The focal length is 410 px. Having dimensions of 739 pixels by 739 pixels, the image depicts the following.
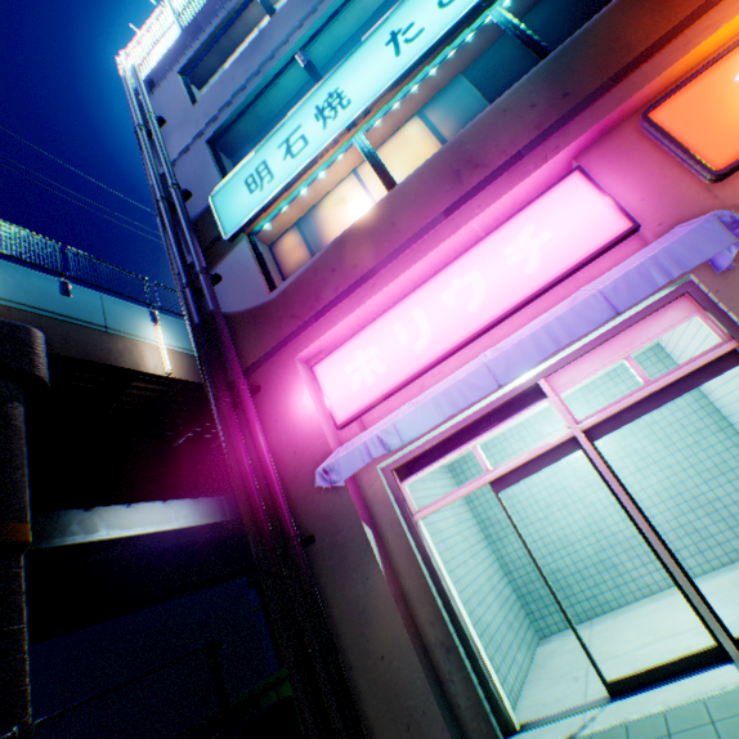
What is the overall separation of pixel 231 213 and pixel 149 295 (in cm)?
697

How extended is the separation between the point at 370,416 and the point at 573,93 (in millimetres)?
5170

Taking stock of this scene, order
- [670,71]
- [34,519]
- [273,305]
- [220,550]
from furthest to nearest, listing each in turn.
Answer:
[220,550]
[34,519]
[273,305]
[670,71]

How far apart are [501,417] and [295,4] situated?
373 inches

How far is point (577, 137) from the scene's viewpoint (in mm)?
5098

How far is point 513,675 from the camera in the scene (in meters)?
5.64

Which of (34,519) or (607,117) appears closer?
(607,117)

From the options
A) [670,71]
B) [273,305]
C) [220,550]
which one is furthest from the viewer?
[220,550]

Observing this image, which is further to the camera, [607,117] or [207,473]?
[207,473]

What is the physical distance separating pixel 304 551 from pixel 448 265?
4488 millimetres

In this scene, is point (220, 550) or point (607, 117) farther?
point (220, 550)

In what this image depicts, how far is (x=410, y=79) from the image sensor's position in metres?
6.68

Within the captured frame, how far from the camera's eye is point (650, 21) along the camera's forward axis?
4.93 m

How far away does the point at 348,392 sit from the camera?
6.11 metres

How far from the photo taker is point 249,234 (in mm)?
7954

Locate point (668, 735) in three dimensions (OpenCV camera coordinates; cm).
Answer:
(241, 295, 336)

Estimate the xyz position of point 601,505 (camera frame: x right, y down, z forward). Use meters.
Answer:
(3.99, 2.32, 7.08)

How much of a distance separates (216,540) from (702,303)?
34.3 metres

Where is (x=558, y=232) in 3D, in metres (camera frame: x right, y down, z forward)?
(2.35, -1.71, 5.07)

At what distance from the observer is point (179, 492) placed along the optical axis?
16199 mm

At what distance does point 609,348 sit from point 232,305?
20.1ft

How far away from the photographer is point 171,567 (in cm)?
3049

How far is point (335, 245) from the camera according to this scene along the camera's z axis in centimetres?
669
